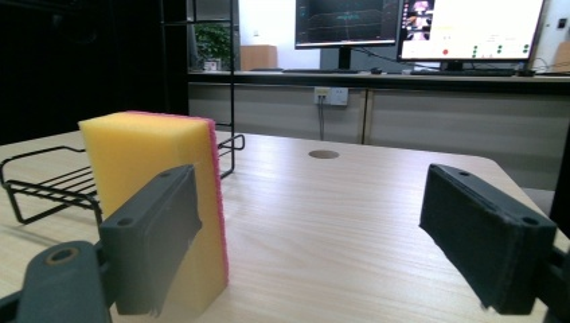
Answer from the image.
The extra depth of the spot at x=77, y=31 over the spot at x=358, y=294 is 71.2 centimetres.
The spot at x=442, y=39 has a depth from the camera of 145.4 centimetres.
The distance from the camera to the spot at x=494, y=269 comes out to 6.9 centimetres.
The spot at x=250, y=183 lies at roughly 35.7 centimetres from the camera.
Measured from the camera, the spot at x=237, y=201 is 31.1 centimetres away.
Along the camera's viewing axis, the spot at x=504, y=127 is 110.8 centimetres out.
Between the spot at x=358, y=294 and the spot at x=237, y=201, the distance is 16.4 centimetres.
